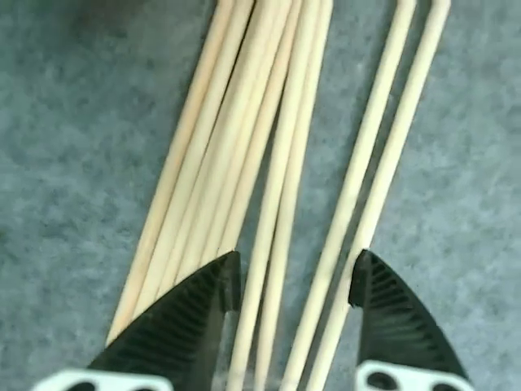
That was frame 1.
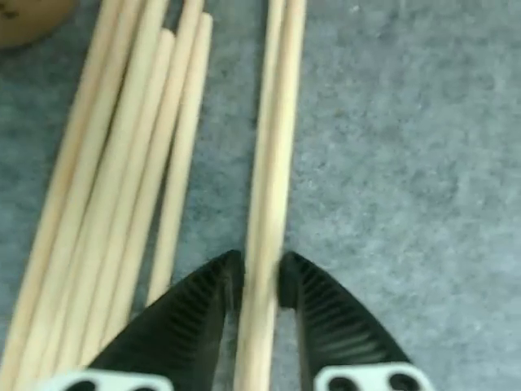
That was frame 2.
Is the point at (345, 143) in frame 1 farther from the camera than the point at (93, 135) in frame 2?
Yes
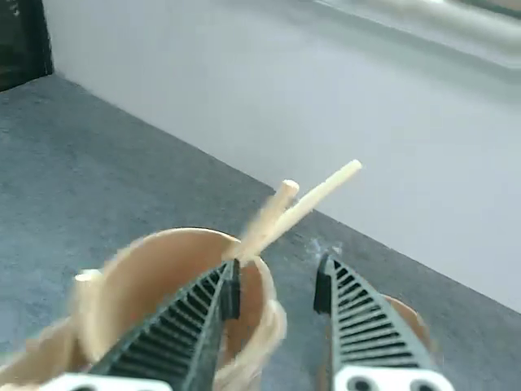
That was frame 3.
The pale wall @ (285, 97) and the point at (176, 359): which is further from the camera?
The pale wall @ (285, 97)
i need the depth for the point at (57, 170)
Approx. 45.8cm
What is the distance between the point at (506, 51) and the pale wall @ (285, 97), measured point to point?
Approx. 23.3cm
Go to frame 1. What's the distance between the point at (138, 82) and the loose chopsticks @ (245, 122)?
Approx. 4.0cm
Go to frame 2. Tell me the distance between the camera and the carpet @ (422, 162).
Approx. 12.2cm
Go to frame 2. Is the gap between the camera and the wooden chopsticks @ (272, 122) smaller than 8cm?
No
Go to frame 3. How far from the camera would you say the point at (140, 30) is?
Approx. 51.3cm
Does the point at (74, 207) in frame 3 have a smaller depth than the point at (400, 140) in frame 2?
No
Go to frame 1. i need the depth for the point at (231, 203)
Approx. 13.0cm
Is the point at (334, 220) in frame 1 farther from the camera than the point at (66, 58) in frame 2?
Yes
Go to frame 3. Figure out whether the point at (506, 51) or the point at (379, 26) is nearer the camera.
The point at (506, 51)
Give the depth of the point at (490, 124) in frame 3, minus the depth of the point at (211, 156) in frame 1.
22.9cm
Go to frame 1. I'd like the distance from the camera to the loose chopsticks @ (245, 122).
Approx. 12.7cm
